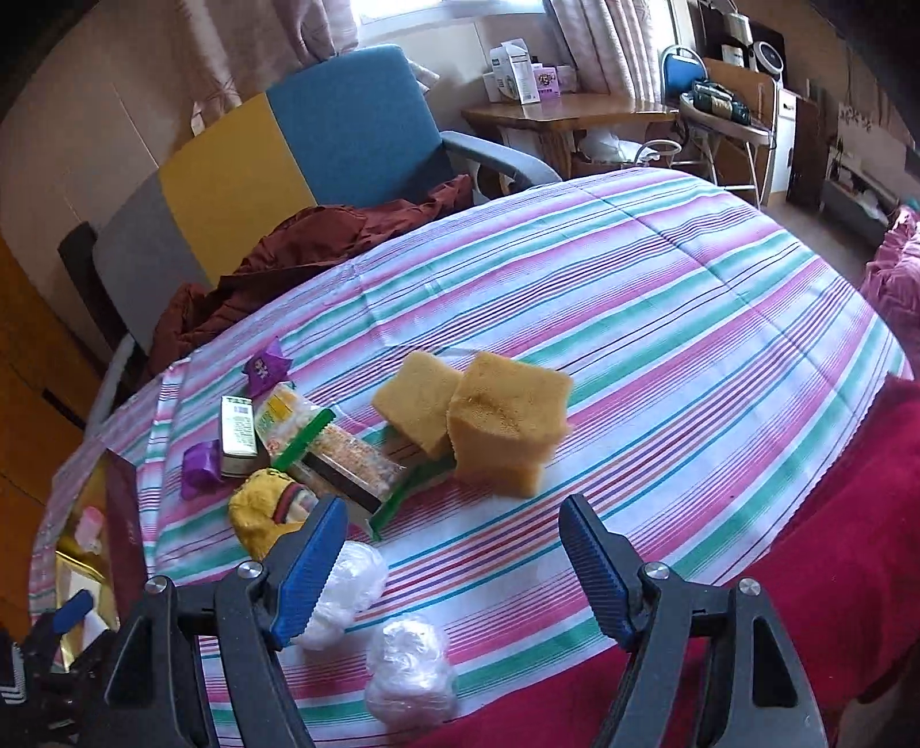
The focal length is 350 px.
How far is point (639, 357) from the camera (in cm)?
24.0
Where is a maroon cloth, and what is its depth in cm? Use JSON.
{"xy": [314, 240], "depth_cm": 50.3}
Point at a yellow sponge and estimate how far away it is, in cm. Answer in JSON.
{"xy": [413, 401], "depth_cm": 23.0}
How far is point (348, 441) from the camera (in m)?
0.248
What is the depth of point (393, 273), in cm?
38.7
